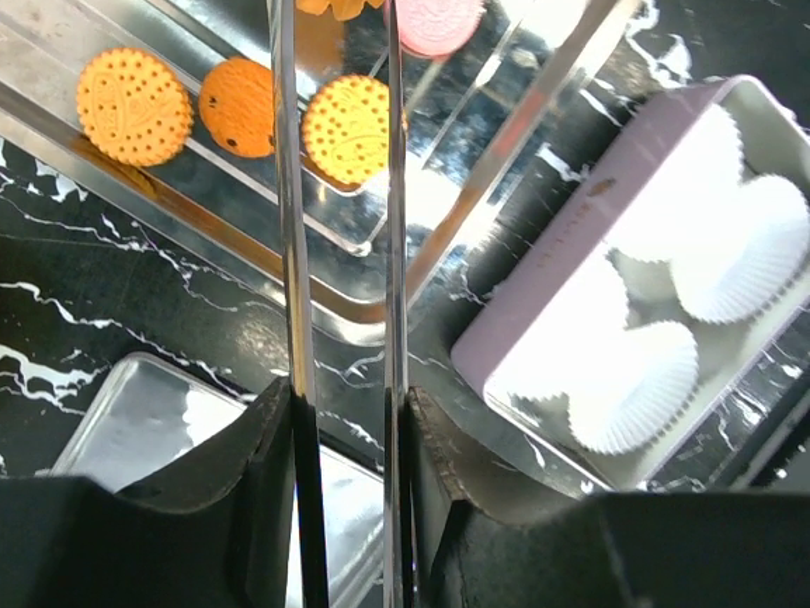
What's the grasp width for the plain orange cookie @ <134, 107>? Round it. Reply in plain English.

Approximately 2 in.

